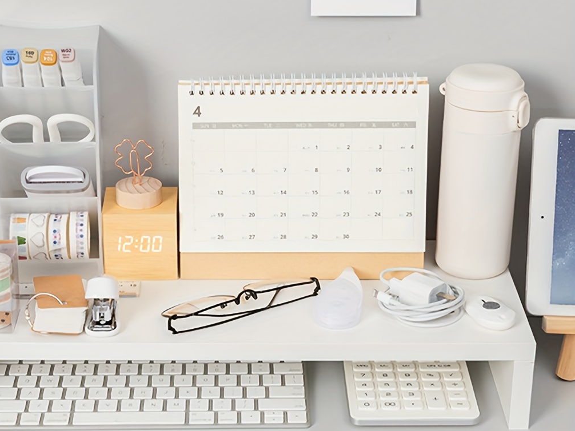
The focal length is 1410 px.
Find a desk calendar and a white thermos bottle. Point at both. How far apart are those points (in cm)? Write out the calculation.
Desk calendar: pixel (303, 166), depth ≈ 121.7 cm
White thermos bottle: pixel (479, 168), depth ≈ 119.2 cm
Offset across the image ≈ 14.8 cm
Depth offset = 121.7 - 119.2 = 2.5 cm
Distance = √(offset across the image² + depth offset²) = √(14.8² + 2.5²) = 15.0 cm
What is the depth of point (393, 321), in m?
1.18
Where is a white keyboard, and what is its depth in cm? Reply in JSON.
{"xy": [140, 395], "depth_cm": 118.1}
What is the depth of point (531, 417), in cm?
117.9
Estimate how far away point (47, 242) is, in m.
1.21
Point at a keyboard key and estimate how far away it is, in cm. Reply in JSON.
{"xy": [128, 418], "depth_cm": 115.8}
